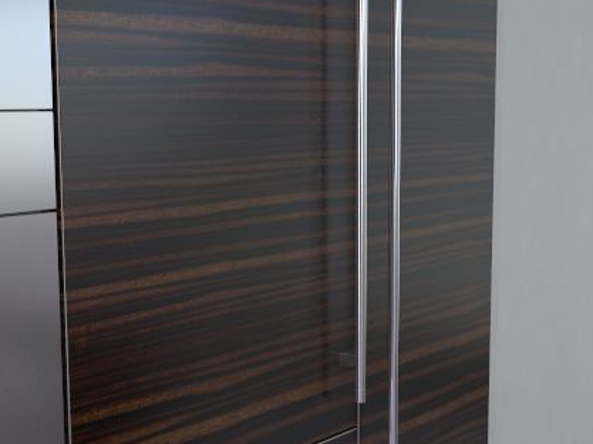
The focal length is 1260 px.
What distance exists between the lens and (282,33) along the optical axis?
2.09 meters

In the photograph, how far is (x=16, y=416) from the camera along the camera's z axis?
1592 mm

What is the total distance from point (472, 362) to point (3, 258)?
1.46 metres

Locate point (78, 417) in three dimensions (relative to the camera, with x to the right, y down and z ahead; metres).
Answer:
(-0.30, 0.27, 1.70)

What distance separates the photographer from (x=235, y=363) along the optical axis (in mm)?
2016

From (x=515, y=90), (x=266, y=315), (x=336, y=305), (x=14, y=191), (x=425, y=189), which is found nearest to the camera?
(x=14, y=191)

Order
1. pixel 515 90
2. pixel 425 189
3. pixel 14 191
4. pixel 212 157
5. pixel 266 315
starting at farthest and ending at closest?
1. pixel 515 90
2. pixel 425 189
3. pixel 266 315
4. pixel 212 157
5. pixel 14 191

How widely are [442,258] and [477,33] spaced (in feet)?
1.57

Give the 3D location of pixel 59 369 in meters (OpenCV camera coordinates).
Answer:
(-0.32, 0.20, 1.66)

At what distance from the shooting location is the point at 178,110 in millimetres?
1866

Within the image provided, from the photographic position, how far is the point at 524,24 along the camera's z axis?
3.09 meters

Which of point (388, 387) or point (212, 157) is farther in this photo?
point (388, 387)

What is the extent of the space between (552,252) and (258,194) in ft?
4.81

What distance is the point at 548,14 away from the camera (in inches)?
127

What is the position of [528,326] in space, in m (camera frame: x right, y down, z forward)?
(0.57, 0.26, 3.22)

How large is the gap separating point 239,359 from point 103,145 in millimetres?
476

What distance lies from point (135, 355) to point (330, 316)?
21.7 inches

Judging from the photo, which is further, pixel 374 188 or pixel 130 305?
pixel 374 188

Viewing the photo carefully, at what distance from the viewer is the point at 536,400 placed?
329cm

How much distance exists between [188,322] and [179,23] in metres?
0.44

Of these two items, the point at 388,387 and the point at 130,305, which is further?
the point at 388,387

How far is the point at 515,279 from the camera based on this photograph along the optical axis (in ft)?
10.3

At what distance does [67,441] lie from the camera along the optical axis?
1.68 m
